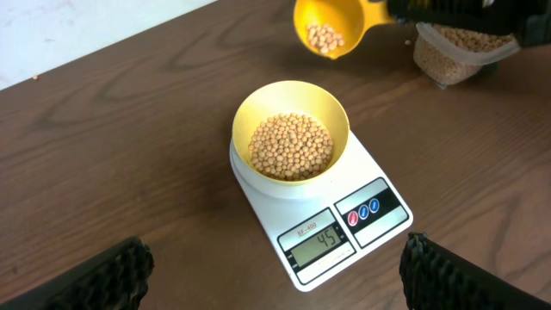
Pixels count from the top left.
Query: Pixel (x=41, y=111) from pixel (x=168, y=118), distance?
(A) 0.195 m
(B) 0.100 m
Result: A
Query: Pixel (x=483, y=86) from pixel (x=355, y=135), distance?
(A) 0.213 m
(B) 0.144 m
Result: A
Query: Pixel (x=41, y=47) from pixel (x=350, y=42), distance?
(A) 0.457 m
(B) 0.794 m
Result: A
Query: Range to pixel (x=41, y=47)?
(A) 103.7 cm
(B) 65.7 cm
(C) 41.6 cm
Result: C
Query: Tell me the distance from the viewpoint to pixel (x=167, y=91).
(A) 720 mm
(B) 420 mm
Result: B
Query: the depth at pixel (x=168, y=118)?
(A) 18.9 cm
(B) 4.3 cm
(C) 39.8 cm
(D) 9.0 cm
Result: C
